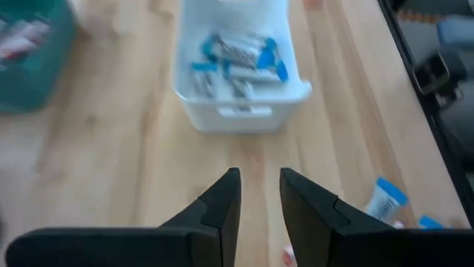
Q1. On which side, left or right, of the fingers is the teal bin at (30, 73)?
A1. Left, that's it.

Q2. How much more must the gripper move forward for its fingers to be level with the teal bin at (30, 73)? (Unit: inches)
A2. About 6.9 inches.

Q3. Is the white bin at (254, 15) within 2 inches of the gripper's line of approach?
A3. nope

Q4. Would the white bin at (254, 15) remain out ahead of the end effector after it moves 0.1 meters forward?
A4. yep

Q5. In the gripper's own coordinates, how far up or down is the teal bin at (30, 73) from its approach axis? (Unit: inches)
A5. The gripper should go 1.2 inches up.

